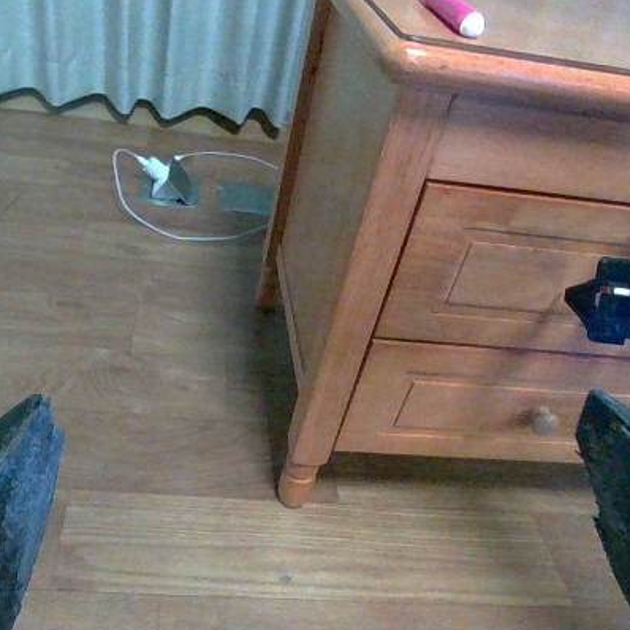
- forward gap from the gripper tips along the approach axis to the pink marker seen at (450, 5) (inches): 15.4
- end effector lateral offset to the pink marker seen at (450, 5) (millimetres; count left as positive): -129
